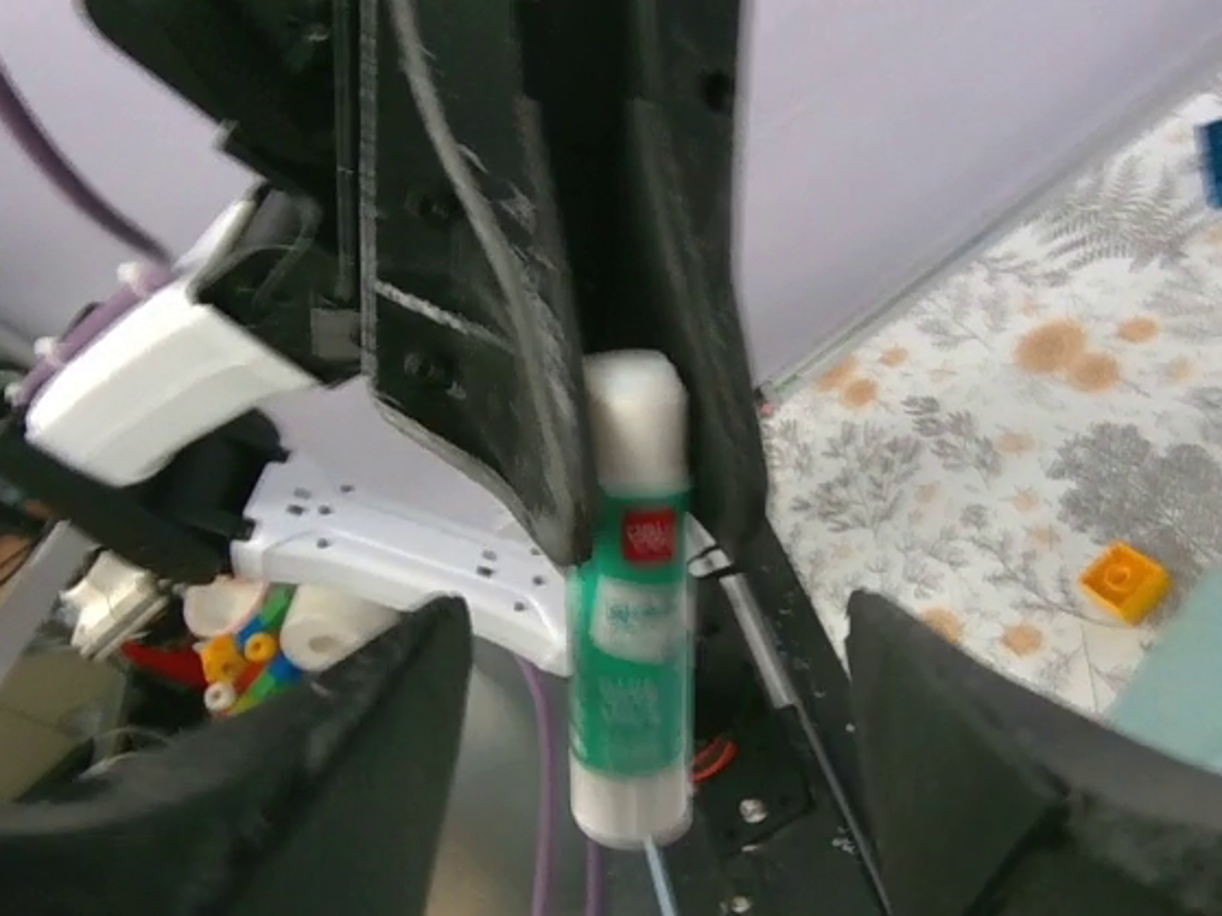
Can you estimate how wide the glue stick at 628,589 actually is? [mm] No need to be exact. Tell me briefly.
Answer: My estimate is 18 mm.
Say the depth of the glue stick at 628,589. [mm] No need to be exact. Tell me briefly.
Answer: Depth: 140 mm.
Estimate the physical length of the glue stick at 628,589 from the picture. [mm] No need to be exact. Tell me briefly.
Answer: It's 78 mm long.
